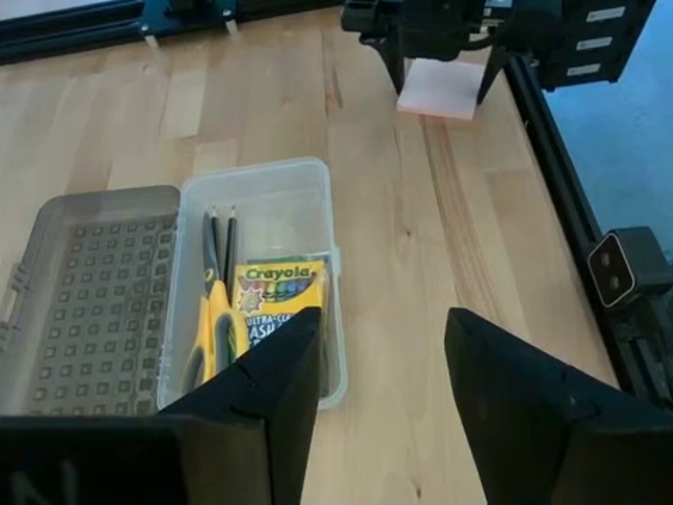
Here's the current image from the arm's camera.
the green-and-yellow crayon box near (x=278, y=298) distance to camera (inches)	13.2
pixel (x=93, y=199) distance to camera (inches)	18.2
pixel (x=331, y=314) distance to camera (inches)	13.8
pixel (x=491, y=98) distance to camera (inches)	18.3
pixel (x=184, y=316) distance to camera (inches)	14.1
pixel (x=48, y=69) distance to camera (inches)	23.9
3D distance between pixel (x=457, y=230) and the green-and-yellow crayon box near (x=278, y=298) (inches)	6.5
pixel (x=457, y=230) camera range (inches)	15.4
